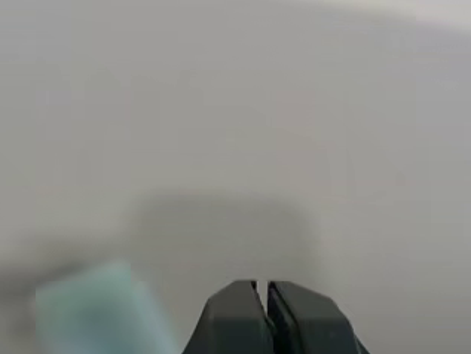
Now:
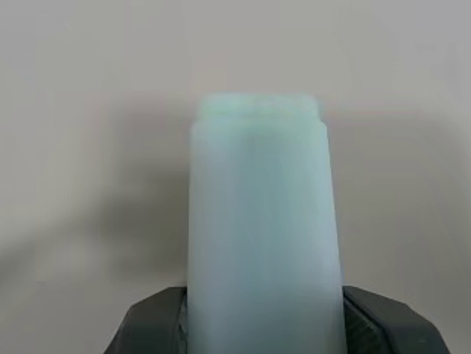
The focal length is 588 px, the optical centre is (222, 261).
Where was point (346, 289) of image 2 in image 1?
moved
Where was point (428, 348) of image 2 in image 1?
on the gripper
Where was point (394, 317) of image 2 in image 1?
on the gripper
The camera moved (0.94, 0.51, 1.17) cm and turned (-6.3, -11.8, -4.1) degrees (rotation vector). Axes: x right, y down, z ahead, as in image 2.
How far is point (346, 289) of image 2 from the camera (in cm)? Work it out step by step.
Same point in image 1: it moved, so can't triangulate
Depth by eye ≈ 9.5 cm
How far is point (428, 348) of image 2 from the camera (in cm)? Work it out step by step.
Same point in image 1: it moves with the camera, so can't triangulate
Depth by eye ≈ 7.2 cm
